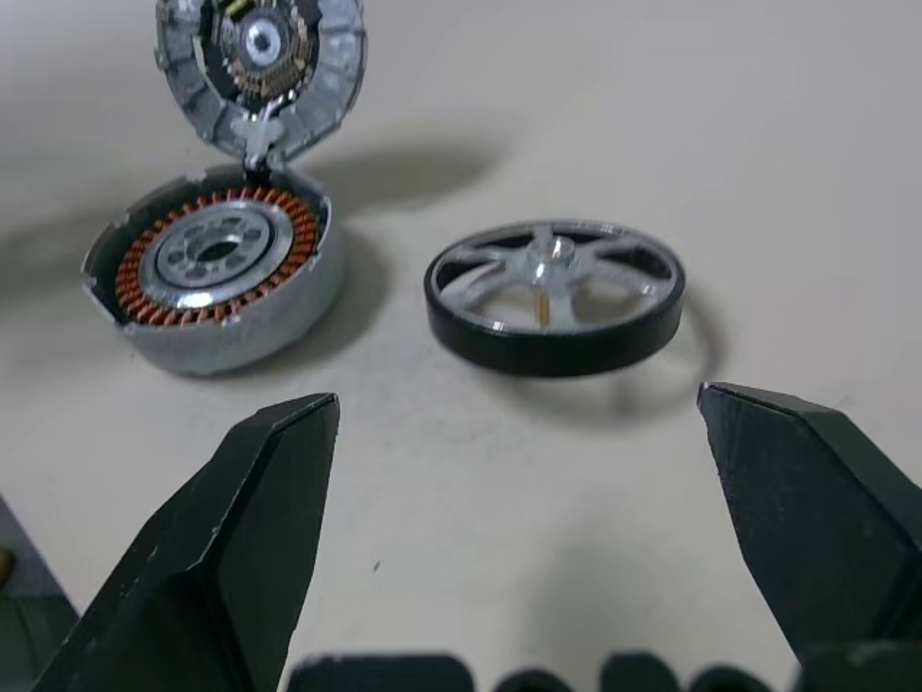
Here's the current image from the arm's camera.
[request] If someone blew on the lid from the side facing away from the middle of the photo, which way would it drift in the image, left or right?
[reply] right
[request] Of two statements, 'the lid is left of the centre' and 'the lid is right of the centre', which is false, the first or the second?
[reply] the second
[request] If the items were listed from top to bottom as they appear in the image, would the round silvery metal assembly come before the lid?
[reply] no
